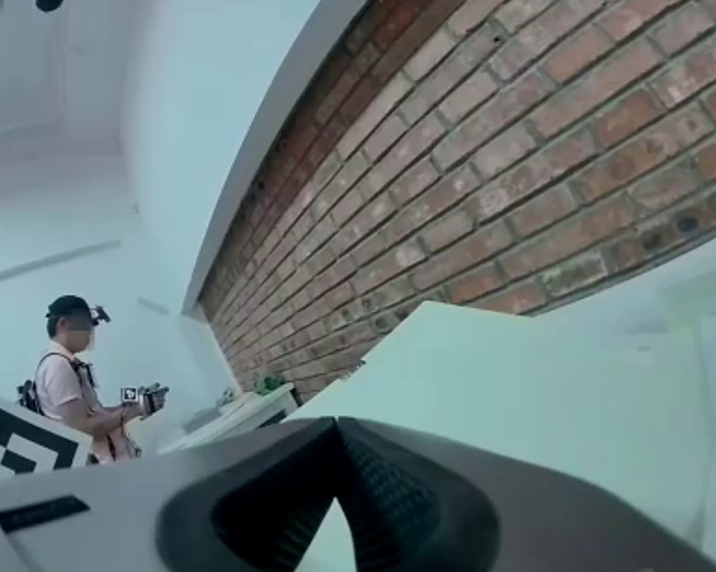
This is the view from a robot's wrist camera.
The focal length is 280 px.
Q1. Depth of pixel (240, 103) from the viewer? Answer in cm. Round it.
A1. 60

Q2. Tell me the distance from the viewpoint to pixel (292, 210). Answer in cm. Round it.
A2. 81

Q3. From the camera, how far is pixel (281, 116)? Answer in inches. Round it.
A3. 25

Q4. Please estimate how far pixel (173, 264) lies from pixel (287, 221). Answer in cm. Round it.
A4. 100

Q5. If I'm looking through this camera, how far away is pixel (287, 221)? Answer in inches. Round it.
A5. 33

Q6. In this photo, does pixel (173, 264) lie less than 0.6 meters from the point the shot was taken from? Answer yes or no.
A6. no

